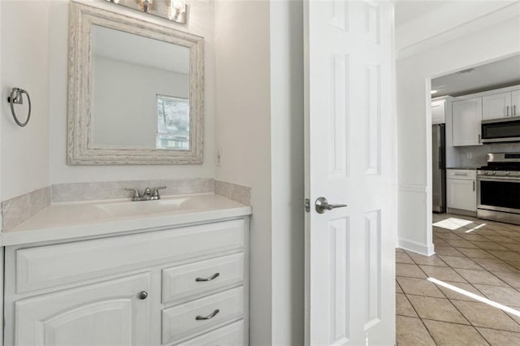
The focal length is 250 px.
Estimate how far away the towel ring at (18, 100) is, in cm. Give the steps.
Endpoints: (12, 87), (26, 125)
Physical size ≈ 14.9 cm
Apparent size = √((26 − 12)² + (125 − 87)²) = 40 px
Distance from the camera = focal length × physical size / apparent size = 250 × 14.9 / 40 = 93.1 cm
